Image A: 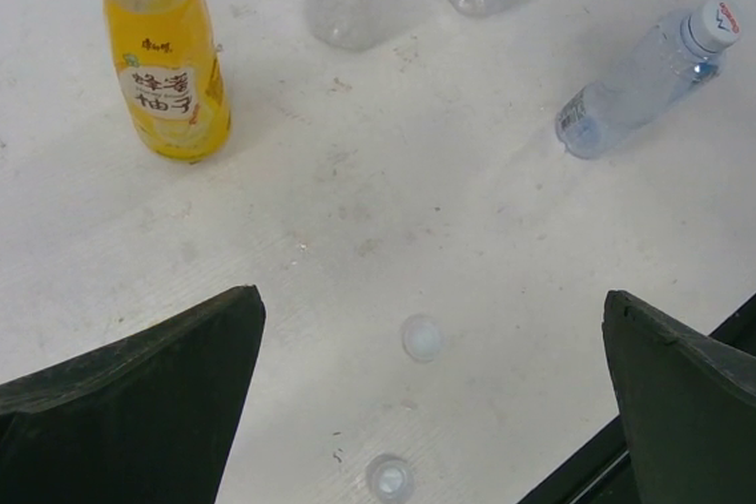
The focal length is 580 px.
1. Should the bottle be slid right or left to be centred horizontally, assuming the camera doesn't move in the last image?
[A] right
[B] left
A
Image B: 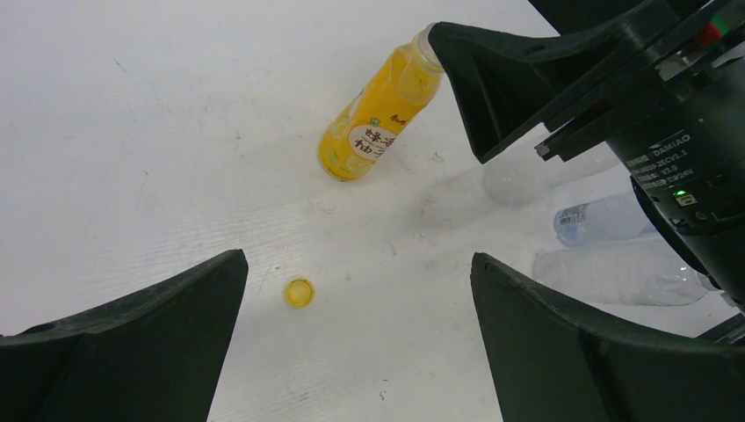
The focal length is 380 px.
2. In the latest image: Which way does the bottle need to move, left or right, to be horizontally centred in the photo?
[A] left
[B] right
A
